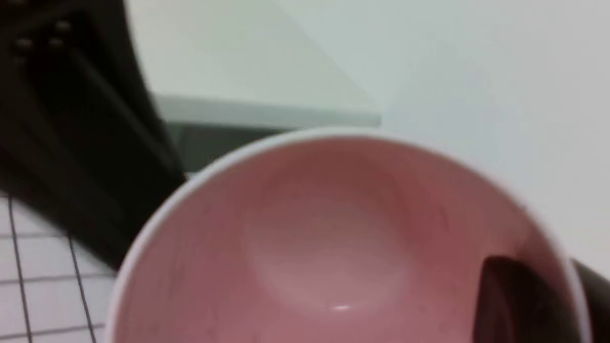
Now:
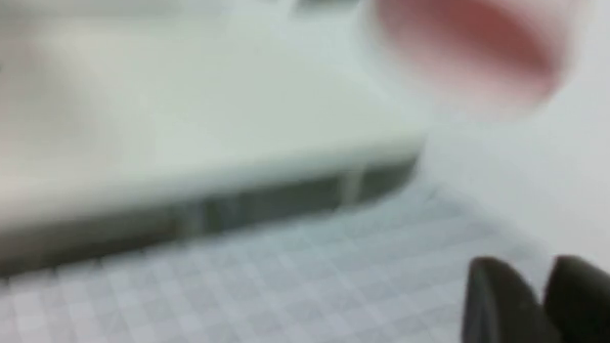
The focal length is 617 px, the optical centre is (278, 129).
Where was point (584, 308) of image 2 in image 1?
on the gripper
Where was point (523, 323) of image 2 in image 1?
on the gripper
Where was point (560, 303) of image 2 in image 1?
on the gripper
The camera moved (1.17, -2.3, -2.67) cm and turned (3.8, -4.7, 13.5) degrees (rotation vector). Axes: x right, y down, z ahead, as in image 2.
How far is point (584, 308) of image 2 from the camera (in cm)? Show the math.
Same point in image 1: it moves with the camera, so can't triangulate
Depth: about 10.1 cm
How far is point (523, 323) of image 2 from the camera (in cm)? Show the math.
Same point in image 1: it moves with the camera, so can't triangulate
Depth: about 8.8 cm
